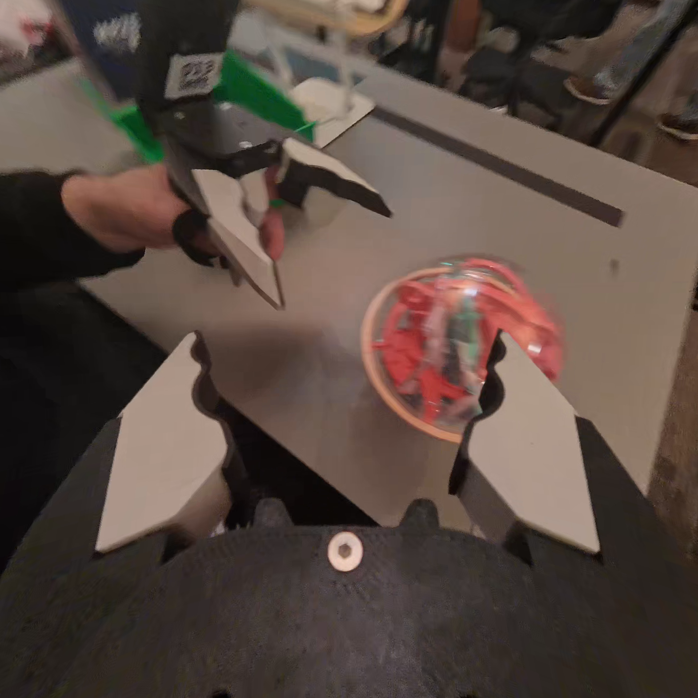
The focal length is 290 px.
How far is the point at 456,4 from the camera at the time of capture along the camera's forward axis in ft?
6.677

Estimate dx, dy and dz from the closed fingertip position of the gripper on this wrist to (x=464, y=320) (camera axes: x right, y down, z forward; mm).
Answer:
(90, -8, 77)

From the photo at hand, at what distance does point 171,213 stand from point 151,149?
36.6 cm

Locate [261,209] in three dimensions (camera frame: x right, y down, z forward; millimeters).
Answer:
(-72, -114, 241)

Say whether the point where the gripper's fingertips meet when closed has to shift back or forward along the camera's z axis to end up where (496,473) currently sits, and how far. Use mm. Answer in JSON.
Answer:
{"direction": "back", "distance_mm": 86}

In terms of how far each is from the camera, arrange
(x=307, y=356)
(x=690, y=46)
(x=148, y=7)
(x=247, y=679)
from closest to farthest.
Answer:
1. (x=247, y=679)
2. (x=148, y=7)
3. (x=307, y=356)
4. (x=690, y=46)

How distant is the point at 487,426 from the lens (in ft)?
0.255

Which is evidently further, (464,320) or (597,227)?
(597,227)

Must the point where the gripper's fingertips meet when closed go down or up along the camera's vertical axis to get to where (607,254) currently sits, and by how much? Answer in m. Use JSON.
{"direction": "up", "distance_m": 0.127}

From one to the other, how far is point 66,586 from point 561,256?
561 millimetres

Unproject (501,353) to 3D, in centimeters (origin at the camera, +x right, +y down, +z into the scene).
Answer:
(5.7, 0.2, 11.0)

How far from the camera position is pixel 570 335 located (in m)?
0.378

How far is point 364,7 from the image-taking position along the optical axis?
377 millimetres

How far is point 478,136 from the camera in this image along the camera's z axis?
1.843ft

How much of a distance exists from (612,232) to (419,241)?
31.1cm

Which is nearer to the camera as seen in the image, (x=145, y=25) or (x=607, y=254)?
(x=145, y=25)

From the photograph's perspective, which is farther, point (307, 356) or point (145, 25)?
point (307, 356)

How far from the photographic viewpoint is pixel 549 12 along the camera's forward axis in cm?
131.0

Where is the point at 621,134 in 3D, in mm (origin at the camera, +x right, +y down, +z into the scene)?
(1696, -1336, 1822)

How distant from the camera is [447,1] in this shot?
4.907ft

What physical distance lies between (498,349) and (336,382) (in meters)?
0.241

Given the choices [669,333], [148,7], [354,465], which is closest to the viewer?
[148,7]

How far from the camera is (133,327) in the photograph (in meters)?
0.362

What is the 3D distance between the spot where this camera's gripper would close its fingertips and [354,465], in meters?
0.201

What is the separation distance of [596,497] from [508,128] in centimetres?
74.3

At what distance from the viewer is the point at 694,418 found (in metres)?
1.056

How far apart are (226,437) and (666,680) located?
0.280ft
